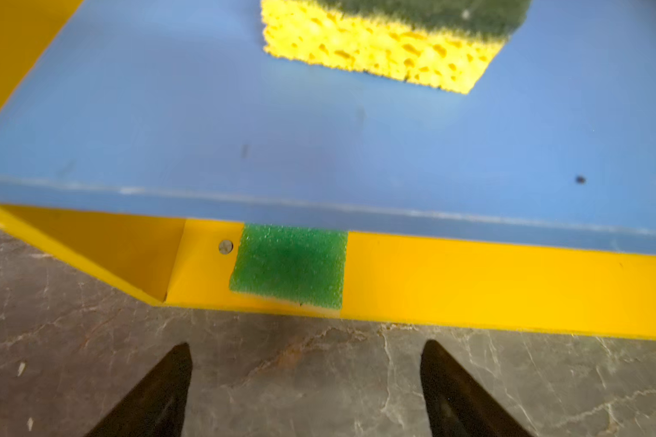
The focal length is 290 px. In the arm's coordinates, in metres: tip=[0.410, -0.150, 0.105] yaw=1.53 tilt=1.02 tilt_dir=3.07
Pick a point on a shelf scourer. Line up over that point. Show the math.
Shelf scourer: pixel (403, 10)
Where the gripper would land: (294, 372)
Error right in the image: about 0.021 m
Error up in the image: about 0.067 m
Image right, in the arm's axes = (cos(yaw), sin(yaw)) = (cos(1.53), sin(1.53)) = (0.041, 0.999)
Image up, in the arm's axes = (-sin(yaw), cos(yaw)) = (-0.999, 0.041)
Move = error right * image right + error up * image up = 0.021 * (0.041, 0.999) + 0.067 * (-0.999, 0.041) = (-0.066, 0.024) m
Goal = tip + move = (0.410, -0.150) + (-0.066, 0.024) = (0.344, -0.126) m
Distance to move = sqrt((-0.066)^2 + 0.024^2) = 0.070 m
Already lined up (within 0.02 m)? 0.070 >= 0.02, so no
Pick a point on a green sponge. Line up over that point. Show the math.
Green sponge: pixel (290, 264)
Where the gripper would land: (294, 372)
Error right in the image: about -0.004 m
Error up in the image: about 0.052 m
Image right, in the arm's axes = (cos(yaw), sin(yaw)) = (cos(1.53), sin(1.53)) = (0.041, 0.999)
Image up, in the arm's axes = (-sin(yaw), cos(yaw)) = (-0.999, 0.041)
Move = error right * image right + error up * image up = -0.004 * (0.041, 0.999) + 0.052 * (-0.999, 0.041) = (-0.052, -0.002) m
Goal = tip + move = (0.410, -0.150) + (-0.052, -0.002) = (0.358, -0.152) m
Distance to move = sqrt((-0.052)^2 + (-0.002)^2) = 0.052 m
Already lined up (within 0.02 m)? 0.052 >= 0.02, so no
